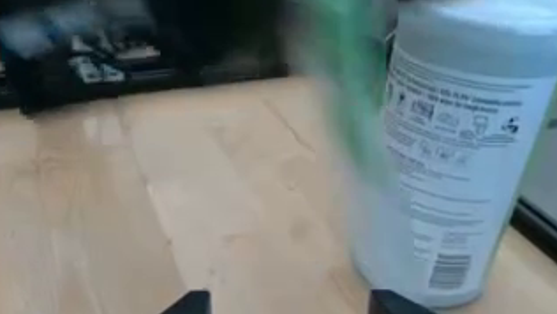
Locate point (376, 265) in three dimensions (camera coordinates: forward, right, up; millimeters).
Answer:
(432, 73, -83)

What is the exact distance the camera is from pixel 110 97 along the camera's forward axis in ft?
2.31

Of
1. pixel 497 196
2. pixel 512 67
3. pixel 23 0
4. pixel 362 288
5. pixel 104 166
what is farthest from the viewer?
pixel 104 166

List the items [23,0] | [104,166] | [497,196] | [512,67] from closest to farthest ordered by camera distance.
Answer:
[23,0] < [512,67] < [497,196] < [104,166]

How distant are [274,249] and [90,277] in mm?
149

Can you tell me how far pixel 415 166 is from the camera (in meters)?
0.38

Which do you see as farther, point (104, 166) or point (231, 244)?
point (104, 166)

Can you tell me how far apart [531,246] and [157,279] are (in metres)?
0.32

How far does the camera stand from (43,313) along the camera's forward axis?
15.23 inches

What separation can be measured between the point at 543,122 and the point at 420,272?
128mm

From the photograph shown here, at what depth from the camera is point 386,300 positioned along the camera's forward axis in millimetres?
100

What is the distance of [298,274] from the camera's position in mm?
447

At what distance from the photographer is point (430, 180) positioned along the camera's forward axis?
14.79 inches

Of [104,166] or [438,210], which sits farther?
[104,166]

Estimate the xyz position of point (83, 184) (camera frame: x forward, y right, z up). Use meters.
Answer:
(0.533, -0.187, -0.026)

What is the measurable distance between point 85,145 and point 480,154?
405mm

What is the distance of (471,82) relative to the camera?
13.39 inches

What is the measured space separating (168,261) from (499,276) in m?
0.27

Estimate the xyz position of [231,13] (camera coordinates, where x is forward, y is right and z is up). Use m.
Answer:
(0.186, -0.015, 0.045)

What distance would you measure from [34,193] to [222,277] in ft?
0.69

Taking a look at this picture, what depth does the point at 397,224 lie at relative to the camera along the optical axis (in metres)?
0.40

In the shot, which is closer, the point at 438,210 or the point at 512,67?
the point at 512,67

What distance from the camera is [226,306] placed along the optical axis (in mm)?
409
